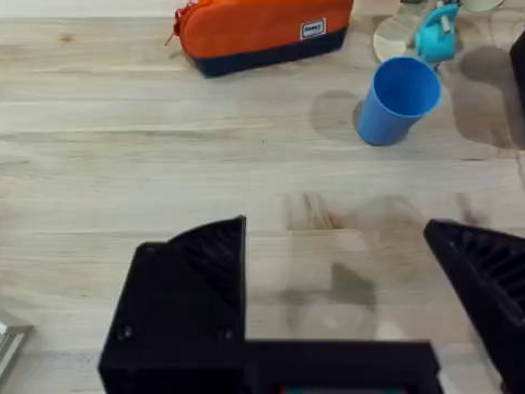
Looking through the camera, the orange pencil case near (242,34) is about 50.5 cm away.
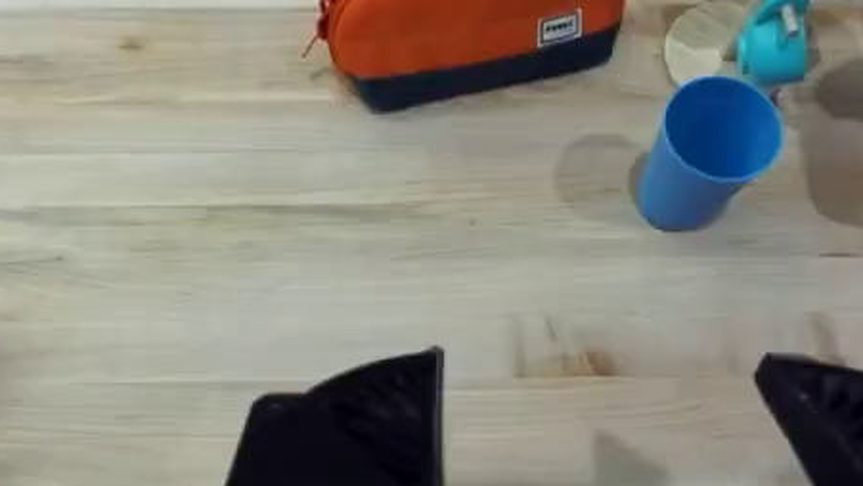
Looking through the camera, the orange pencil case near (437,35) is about 50.7 cm away.
